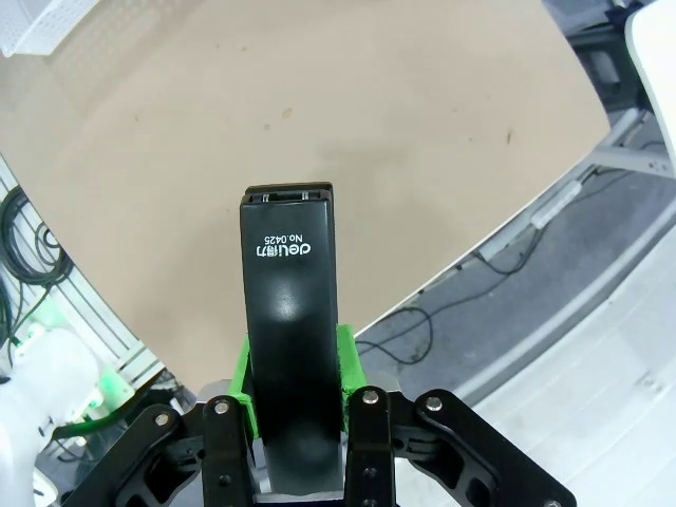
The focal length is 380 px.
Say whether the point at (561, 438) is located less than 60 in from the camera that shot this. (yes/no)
yes
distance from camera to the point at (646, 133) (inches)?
49.9
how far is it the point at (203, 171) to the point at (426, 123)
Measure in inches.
8.7
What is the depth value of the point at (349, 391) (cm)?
10.9
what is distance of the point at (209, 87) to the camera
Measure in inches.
12.8
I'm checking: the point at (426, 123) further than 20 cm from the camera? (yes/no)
yes
